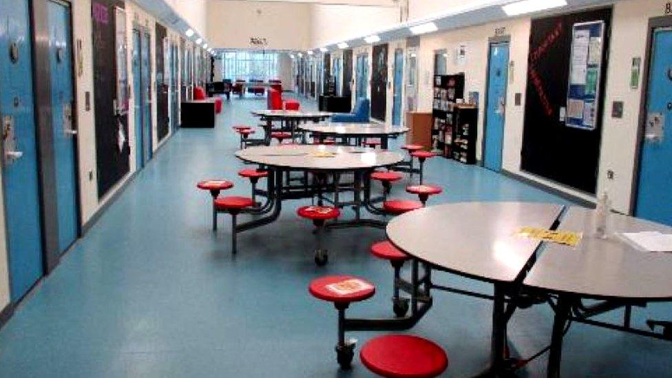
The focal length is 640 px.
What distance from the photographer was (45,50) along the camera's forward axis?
4539mm

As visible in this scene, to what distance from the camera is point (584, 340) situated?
11.8 feet

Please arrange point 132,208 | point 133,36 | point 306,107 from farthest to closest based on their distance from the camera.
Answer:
1. point 306,107
2. point 133,36
3. point 132,208

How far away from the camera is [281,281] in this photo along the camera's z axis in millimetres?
4527

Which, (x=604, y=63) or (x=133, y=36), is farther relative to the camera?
(x=133, y=36)

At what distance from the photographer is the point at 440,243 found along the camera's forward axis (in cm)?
283

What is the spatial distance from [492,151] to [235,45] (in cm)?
2089

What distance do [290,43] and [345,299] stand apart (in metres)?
27.6

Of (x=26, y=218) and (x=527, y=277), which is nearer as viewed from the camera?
(x=527, y=277)

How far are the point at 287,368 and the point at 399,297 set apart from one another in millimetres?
1088

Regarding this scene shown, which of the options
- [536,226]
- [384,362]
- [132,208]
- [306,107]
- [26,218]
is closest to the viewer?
[384,362]

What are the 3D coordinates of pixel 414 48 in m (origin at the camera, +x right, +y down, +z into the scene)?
(1.71, -3.08, 14.12)

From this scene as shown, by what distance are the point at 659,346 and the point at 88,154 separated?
15.9ft

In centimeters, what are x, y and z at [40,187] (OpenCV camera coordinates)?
(-201, -1, 440)

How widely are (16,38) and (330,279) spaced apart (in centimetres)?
246

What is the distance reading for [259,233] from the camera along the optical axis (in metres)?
5.87

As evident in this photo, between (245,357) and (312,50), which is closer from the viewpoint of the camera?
(245,357)

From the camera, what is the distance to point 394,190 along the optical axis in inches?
321

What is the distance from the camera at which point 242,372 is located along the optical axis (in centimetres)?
314

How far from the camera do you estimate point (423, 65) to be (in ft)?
44.1

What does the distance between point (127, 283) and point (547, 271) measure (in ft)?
9.85

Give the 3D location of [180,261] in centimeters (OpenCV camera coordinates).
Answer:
(-119, 56, 495)

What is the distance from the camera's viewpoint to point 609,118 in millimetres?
6996
